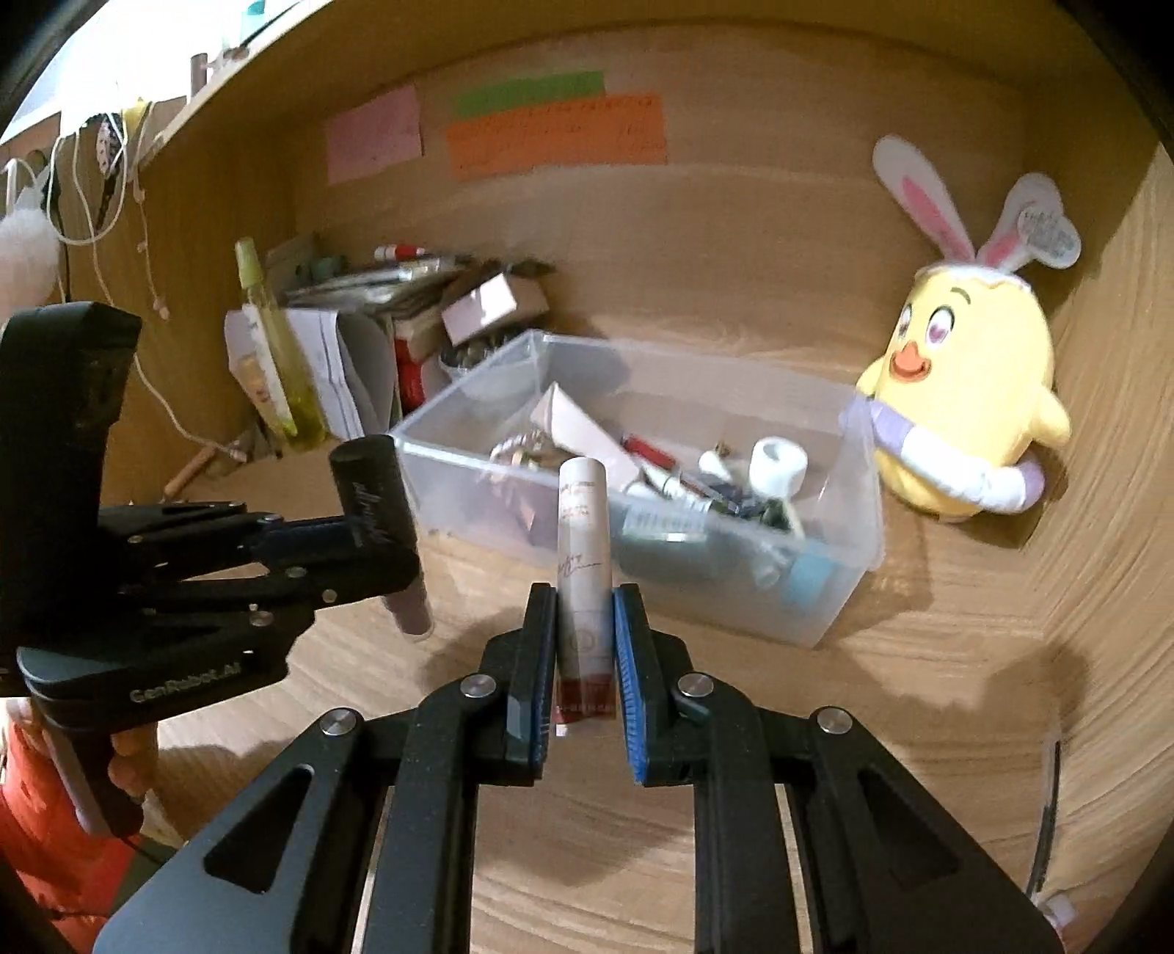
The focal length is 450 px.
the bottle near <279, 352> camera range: 0.34 metres
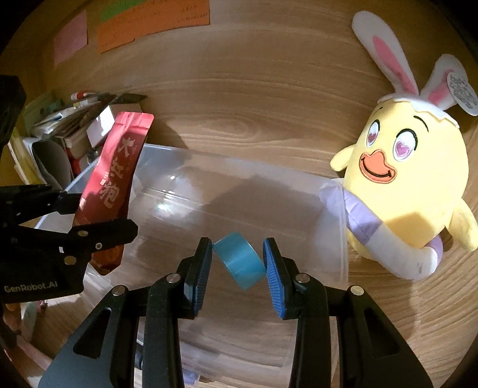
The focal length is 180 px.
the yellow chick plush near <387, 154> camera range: 0.11 metres
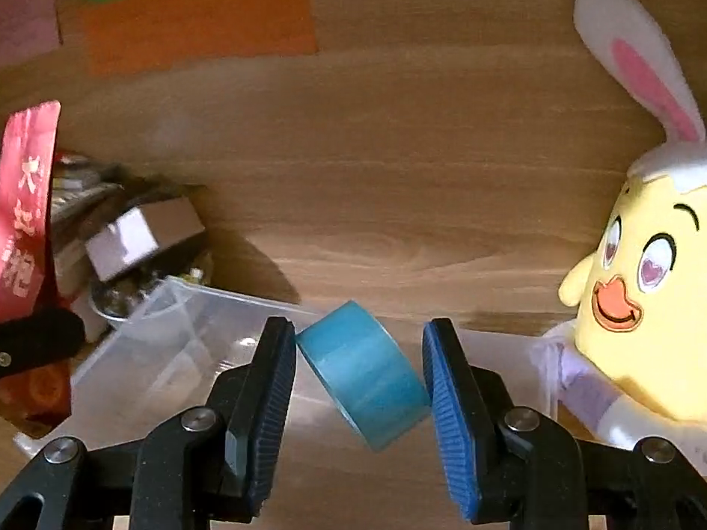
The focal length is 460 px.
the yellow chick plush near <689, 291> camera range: 0.17 metres
